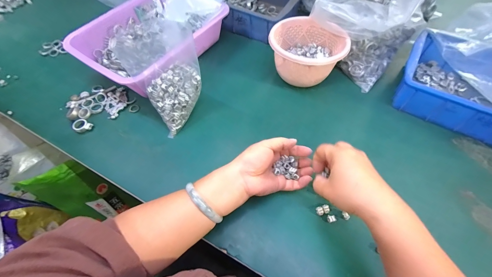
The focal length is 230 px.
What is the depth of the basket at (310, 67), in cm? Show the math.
Edge pixels: (268, 43), (350, 43)
Actual size ~ 16.9 cm
Apparent size = 350 - 268 = 82 px
Depth = focal length * actual size / apparent size = 230 * 16.9 / 82 = 47.4 cm
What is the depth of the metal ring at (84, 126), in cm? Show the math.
Edge pixels: (71, 126), (94, 126)
Actual size ~ 4.3 cm
Apparent size = 94 - 71 = 23 px
Depth = focal length * actual size / apparent size = 230 * 4.3 / 23 = 43.0 cm
